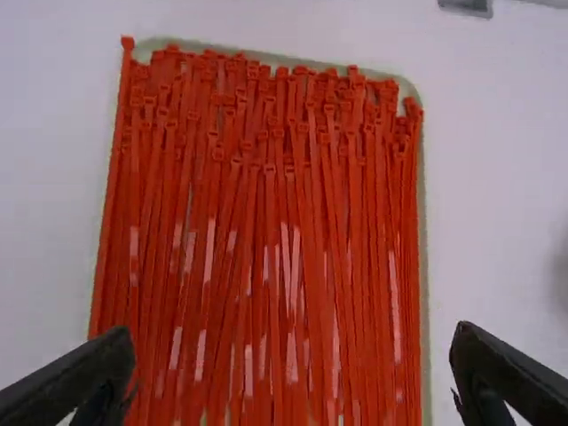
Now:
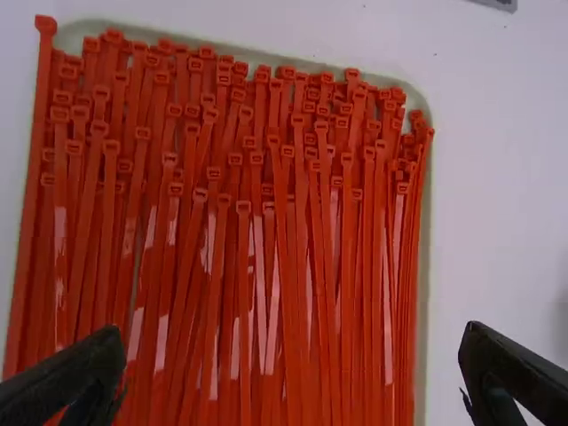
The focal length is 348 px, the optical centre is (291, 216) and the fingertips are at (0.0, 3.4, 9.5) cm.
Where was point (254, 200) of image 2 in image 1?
[277, 165]
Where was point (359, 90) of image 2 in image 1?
[359, 80]
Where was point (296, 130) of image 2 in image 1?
[310, 112]
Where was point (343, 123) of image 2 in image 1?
[347, 106]
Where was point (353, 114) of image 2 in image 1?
[355, 99]
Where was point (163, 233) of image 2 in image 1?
[209, 190]
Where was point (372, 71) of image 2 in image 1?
[369, 67]
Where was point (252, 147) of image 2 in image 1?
[275, 124]
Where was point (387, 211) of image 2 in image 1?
[387, 175]
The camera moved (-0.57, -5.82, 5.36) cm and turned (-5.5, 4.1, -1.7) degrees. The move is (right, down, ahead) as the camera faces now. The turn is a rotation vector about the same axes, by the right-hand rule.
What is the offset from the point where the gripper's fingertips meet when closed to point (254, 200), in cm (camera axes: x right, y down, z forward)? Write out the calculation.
Same point in image 1: (277, 165)
Lens distortion: small
With the camera's turn undone = (277, 165) rotated by (5.5, -4.1, 1.7) degrees = (253, 129)
Shift in y = 129 − 200 = -71 px
Pixels from centre = 129 − 216 = -87 px
Depth = (focal length × move down − pixels from centre × move ahead) / shift = (348 × (-5.82) − (-87) × 5.36) / (-71) = (-2025.36 − (-466.32)) / (-71) = -1559.04 / (-71) = 22.0 cm
Right of the camera = (x − centre x) × depth / focal length = (254 − 291) × 22.0 / 348 = -2.3 cm
Down from the camera = (y − centre y) × depth / focal length = (200 − 216) × 22.0 / 348 = -1.0 cm
From the fingertips = (right, down, depth) − fingertips = (-2.3, -1.0, 22.0) − (0.0, 3.4, 9.5) = (-2.3, -4.4, 12.5) cm
Between the fingers? no
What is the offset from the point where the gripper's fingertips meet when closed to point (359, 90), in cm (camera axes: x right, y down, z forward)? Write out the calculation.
Same point in image 1: (359, 80)
Lens distortion: small
With the camera's turn undone = (359, 80) rotated by (5.5, -4.1, 1.7) degrees = (340, 44)
Shift in y = 44 − 90 = -46 px
Pixels from centre = 44 − 216 = -172 px
Depth = (focal length × move down − pixels from centre × move ahead) / shift = (348 × (-5.82) − (-172) × 5.36) / (-46) = (-2025.36 − (-921.92)) / (-46) = -1103.44 / (-46) = 24.0 cm
Right of the camera = (x − centre x) × depth / focal length = (359 − 291) × 24.0 / 348 = 4.7 cm
Down from the camera = (y − centre y) × depth / focal length = (90 − 216) × 24.0 / 348 = -8.7 cm
From the fingertips = (right, down, depth) − fingertips = (4.7, -8.7, 24.0) − (0.0, 3.4, 9.5) = (4.7, -12.1, 14.5) cm
Between the fingers? no
